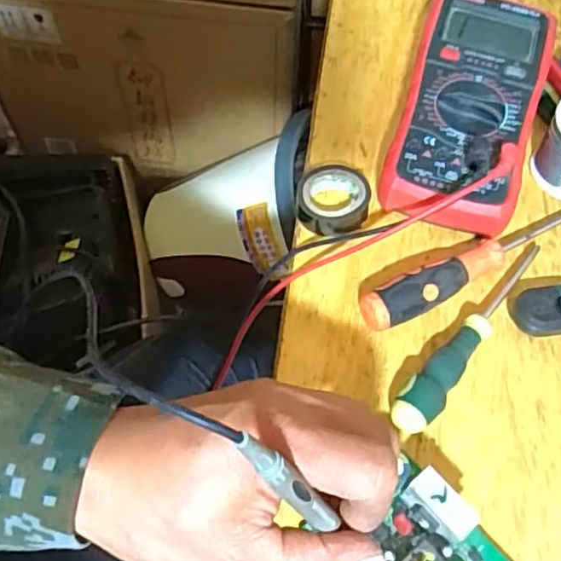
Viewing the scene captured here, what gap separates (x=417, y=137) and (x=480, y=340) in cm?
13.7

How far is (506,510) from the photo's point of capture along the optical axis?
13.07 inches

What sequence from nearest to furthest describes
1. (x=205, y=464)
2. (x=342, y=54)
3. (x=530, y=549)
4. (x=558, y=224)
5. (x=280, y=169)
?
(x=205, y=464)
(x=530, y=549)
(x=558, y=224)
(x=342, y=54)
(x=280, y=169)

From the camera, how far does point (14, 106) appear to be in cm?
89.8

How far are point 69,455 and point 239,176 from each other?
61.1 centimetres

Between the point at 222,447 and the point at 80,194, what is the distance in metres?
0.63

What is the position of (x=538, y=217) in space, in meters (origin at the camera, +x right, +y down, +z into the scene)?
(0.177, -0.043, 0.434)

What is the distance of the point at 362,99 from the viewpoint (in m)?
0.49

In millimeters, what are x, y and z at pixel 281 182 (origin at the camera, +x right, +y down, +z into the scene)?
(3, -109, 733)

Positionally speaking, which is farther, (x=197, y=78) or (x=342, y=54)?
(x=197, y=78)

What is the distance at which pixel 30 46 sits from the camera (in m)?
0.81

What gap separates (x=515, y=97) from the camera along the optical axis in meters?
0.42

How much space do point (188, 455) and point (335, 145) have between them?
0.931 ft

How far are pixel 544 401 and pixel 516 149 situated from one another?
0.15 metres

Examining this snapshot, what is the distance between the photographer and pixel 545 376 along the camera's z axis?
1.225 ft

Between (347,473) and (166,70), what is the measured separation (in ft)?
2.25

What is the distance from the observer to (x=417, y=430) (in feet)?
1.13

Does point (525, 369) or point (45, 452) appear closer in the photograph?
point (45, 452)

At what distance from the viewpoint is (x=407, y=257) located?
415 mm

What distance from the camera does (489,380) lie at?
370 mm

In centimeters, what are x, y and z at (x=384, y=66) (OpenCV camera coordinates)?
(8.2, -16.6, 50.8)

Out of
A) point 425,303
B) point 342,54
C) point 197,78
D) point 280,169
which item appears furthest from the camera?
point 197,78

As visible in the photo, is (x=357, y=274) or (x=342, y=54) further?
(x=342, y=54)
